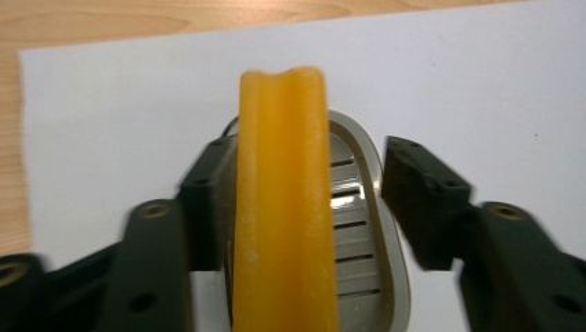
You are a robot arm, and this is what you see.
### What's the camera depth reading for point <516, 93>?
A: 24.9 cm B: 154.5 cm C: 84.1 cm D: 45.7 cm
A

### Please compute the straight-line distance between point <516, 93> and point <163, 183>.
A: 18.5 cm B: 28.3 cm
B

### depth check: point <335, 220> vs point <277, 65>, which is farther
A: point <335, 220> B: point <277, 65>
B

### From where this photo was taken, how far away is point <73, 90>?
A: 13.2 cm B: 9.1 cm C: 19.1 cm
C

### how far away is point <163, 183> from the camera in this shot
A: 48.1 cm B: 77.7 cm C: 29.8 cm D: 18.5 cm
D

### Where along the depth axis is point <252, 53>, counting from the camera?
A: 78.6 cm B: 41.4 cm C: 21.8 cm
C

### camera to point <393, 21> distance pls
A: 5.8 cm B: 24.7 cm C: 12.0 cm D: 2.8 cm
B

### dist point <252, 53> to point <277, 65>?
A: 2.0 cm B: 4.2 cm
A

